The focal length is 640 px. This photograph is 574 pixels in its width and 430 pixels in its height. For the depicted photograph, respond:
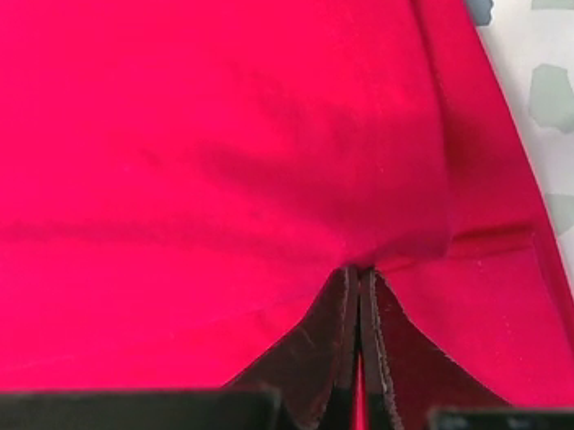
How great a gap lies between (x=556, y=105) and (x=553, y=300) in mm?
54

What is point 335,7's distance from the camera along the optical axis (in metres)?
0.160

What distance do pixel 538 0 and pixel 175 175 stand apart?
110mm

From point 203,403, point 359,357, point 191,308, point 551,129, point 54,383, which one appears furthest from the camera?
point 54,383

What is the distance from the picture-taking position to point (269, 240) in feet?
0.609

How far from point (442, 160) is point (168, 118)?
79 millimetres

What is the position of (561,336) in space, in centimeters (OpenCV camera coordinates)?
(7.8, 3.5, 17.4)

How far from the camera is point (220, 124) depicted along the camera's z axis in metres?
0.181

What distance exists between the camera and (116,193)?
0.659 feet

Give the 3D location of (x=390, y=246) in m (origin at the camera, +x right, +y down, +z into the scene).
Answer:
(0.028, 0.008, 0.170)

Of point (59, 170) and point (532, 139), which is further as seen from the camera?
point (59, 170)

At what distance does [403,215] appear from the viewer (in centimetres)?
16.6

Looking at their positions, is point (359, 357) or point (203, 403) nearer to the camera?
point (203, 403)

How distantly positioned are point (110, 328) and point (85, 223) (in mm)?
35

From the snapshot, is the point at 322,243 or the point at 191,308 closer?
the point at 322,243

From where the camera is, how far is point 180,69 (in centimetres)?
18.3

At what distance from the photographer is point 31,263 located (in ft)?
0.716

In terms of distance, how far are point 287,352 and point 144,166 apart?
11.4cm

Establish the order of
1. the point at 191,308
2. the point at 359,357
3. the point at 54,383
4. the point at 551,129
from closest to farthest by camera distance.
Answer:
the point at 359,357
the point at 551,129
the point at 191,308
the point at 54,383

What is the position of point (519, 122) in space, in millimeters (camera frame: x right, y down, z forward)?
(60, -24, 161)

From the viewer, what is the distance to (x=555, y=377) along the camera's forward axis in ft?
0.588

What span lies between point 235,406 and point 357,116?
135 mm

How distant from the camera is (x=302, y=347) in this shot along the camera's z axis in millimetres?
97
